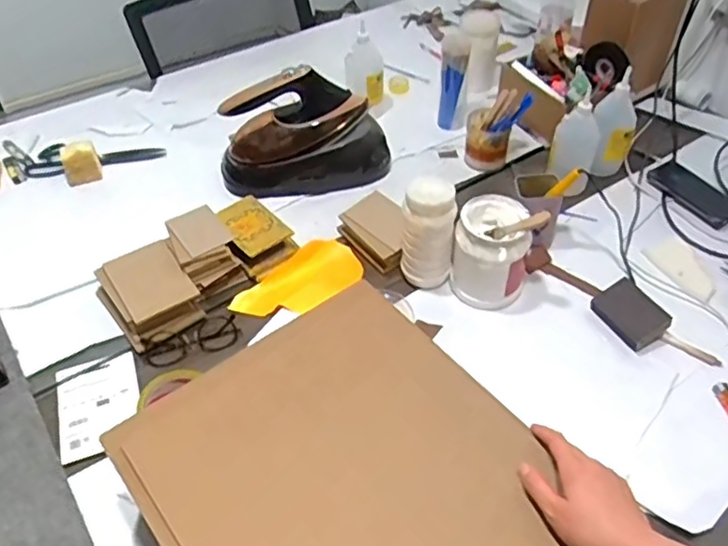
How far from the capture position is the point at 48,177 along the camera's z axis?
4.031 ft

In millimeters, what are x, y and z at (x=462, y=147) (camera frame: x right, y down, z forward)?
(196, -248, 1244)

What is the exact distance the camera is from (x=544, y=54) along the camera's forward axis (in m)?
1.309

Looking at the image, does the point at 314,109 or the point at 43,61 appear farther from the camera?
the point at 43,61

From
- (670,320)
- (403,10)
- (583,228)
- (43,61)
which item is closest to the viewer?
(670,320)

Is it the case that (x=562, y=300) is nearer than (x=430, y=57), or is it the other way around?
(x=562, y=300)

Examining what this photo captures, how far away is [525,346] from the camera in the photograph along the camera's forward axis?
0.974 m

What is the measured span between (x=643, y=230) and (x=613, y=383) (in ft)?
1.097

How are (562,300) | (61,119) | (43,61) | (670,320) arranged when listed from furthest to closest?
(43,61) > (61,119) > (562,300) > (670,320)

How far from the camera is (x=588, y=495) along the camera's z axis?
1.813 ft

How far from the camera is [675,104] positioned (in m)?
1.304

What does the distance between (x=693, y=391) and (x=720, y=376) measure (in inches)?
1.83

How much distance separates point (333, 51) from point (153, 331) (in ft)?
2.225

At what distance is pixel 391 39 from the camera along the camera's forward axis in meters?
1.605

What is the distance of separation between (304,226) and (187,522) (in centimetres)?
60.2

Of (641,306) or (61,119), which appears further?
(61,119)

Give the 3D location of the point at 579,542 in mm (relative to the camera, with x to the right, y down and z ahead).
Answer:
(188, 235, 541)

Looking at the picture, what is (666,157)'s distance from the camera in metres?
1.215

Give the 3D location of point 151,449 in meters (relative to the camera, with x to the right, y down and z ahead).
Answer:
(-0.210, 0.175, 0.641)

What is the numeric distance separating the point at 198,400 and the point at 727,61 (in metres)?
1.209

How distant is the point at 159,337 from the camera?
0.929 metres

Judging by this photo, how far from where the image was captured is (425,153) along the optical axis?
1.272 m

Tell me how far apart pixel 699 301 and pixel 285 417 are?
69.9 centimetres
